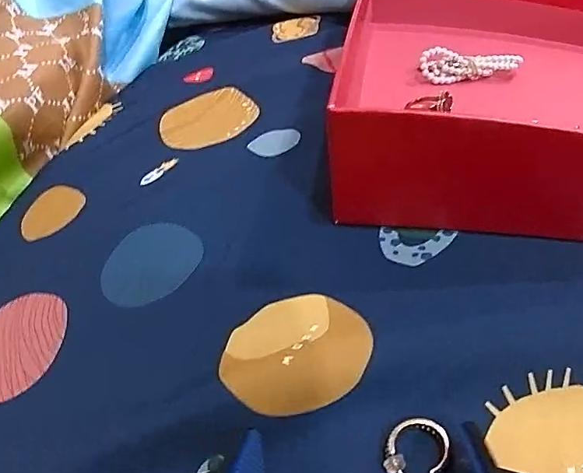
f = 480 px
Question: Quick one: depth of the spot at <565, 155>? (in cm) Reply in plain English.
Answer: Roughly 13.5 centimeters.

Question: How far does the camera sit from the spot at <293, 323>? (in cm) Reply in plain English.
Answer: The spot at <293, 323> sits about 14.9 centimeters away.

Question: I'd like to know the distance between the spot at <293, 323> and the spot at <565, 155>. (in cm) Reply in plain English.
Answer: The distance is about 10.4 centimeters.

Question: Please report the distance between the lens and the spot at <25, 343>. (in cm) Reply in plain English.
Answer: 15.6 centimeters or so.

